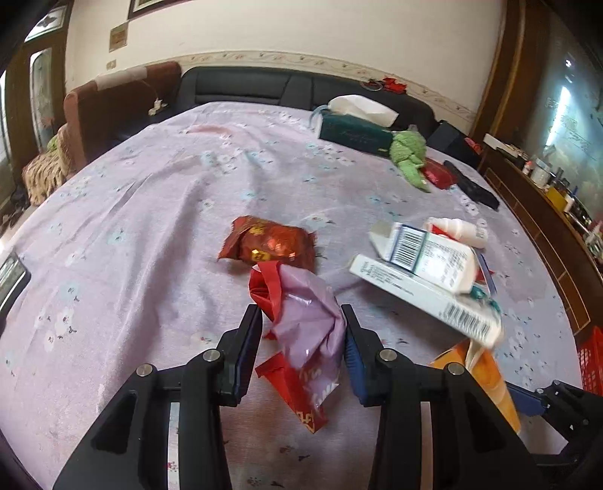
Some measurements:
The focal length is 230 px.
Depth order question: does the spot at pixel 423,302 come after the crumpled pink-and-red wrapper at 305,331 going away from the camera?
Yes.
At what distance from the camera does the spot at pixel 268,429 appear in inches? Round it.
4
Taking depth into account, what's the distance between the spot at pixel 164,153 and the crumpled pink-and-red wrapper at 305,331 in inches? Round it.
14
